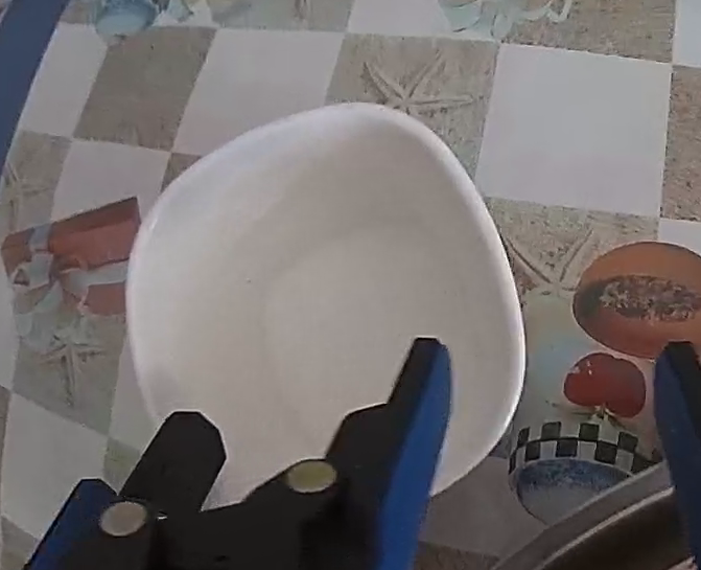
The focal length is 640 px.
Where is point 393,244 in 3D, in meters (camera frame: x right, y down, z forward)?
(0.015, -0.015, 0.229)

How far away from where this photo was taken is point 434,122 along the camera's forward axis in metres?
0.234

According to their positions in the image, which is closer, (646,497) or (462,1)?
(646,497)

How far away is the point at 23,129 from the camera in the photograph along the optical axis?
311 millimetres

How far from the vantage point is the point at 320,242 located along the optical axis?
23.6cm

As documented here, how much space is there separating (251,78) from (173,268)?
108mm

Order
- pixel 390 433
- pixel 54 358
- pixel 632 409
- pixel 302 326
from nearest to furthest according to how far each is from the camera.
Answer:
pixel 390 433
pixel 632 409
pixel 302 326
pixel 54 358

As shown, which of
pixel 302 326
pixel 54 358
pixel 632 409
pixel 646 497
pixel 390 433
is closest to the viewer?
pixel 390 433

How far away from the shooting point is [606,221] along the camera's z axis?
206 millimetres

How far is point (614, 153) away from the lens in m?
0.209

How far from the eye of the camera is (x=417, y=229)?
229mm

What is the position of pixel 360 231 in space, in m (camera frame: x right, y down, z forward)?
(0.004, -0.019, 0.232)

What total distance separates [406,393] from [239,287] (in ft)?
0.420

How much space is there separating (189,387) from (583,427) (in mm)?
125

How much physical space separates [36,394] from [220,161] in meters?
0.168

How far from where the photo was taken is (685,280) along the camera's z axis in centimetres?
19.3

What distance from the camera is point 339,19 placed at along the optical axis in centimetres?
25.8

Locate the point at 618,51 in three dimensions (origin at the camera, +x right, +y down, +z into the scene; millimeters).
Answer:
(99, -88, 215)

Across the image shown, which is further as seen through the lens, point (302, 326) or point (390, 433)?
point (302, 326)

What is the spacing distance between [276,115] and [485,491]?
165 millimetres

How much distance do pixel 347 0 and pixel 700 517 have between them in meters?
0.245

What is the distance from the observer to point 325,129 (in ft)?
0.585

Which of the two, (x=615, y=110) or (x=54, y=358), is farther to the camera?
(x=54, y=358)
